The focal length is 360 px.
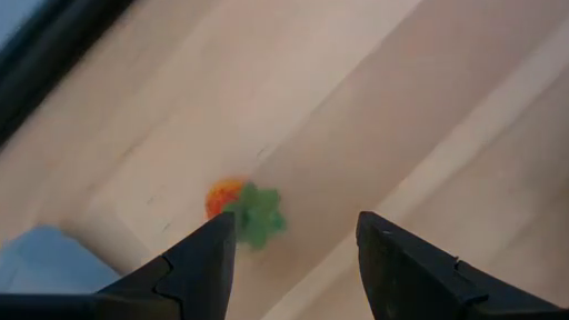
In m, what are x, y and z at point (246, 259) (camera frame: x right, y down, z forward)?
(-0.015, 0.040, 0.142)

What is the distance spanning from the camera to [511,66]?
0.144 metres

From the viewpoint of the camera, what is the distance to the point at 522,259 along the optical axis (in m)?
0.136

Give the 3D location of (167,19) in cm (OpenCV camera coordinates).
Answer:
(-5.1, -6.1, 15.3)

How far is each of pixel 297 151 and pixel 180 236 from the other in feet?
0.192

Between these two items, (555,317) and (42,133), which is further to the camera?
(42,133)

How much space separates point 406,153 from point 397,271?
0.073 m

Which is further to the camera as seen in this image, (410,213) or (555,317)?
(410,213)

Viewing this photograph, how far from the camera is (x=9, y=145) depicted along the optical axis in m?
0.151

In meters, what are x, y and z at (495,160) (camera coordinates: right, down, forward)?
(0.079, 0.000, 0.141)

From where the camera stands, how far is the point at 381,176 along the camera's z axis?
0.142m

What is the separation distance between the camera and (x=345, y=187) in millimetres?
143

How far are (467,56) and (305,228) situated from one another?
0.304 ft

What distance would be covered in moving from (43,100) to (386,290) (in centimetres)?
15.7

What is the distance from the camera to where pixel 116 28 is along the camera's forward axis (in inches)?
6.05

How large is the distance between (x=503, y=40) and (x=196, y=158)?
13.0 centimetres

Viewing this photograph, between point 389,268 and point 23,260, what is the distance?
14.4 cm

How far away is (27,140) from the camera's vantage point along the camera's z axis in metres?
0.151

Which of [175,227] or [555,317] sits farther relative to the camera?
[175,227]

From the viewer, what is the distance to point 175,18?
15.3 cm

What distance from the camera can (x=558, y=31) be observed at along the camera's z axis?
0.145 meters
